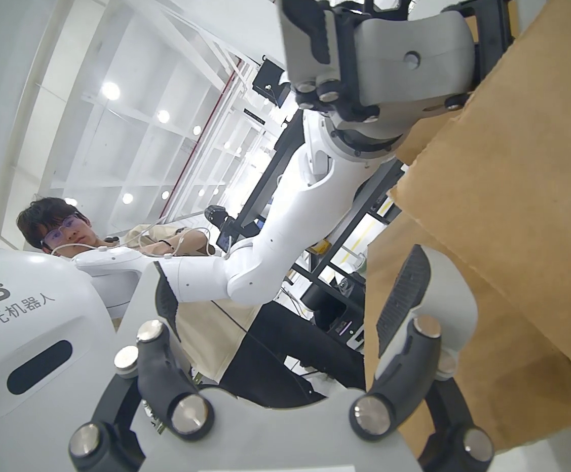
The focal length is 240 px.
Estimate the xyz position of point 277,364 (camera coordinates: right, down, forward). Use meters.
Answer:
(-0.035, 0.456, 0.856)

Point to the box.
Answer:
(534,172)

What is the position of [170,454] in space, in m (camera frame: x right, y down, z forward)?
(-0.025, 0.047, 0.051)

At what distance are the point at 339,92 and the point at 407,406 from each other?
0.125 m

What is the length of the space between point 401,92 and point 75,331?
37.8 centimetres

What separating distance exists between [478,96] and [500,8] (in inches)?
1.50

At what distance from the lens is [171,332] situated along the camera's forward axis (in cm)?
8.3

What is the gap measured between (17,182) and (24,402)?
463.1cm

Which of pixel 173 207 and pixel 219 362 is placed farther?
pixel 173 207

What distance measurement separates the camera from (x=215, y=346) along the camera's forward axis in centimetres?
79.3

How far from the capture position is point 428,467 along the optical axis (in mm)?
60

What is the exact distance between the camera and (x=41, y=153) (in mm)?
3081

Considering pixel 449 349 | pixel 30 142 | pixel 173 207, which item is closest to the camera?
pixel 449 349

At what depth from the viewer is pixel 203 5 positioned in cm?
329.8

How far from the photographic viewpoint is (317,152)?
0.849 feet

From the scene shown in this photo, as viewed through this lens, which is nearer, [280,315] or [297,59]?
[297,59]

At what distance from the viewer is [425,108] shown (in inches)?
5.00

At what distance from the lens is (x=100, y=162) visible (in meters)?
3.909
